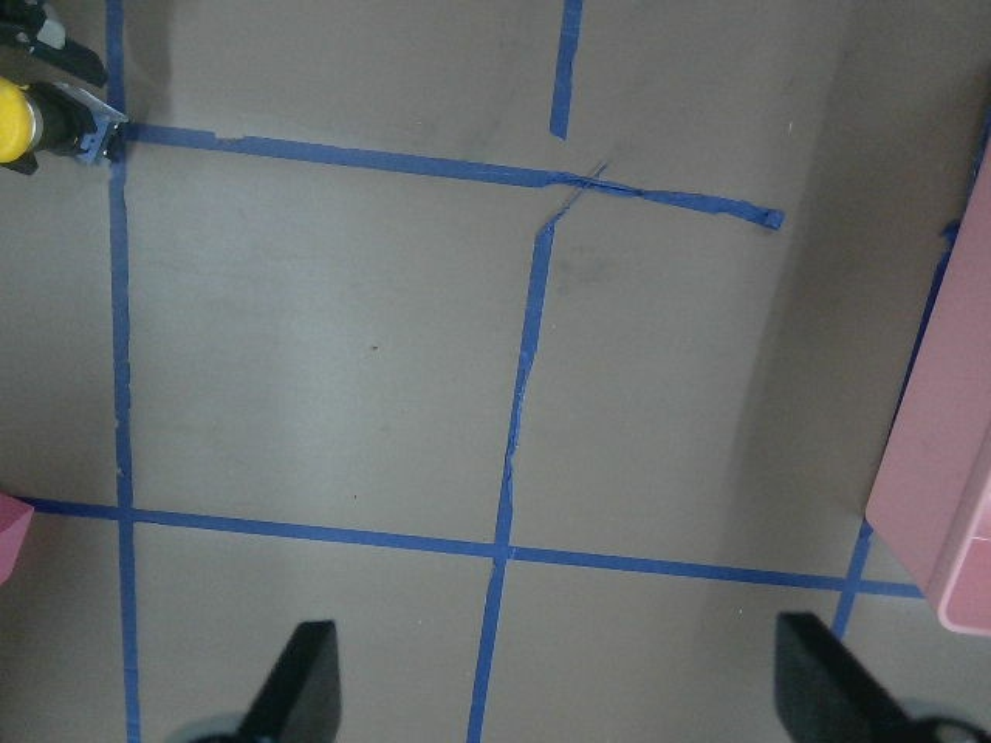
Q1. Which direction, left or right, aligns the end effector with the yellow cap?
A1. left

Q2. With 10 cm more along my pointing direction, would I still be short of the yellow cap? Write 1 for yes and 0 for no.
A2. 1

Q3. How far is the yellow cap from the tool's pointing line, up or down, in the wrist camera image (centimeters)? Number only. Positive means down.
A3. -15.7

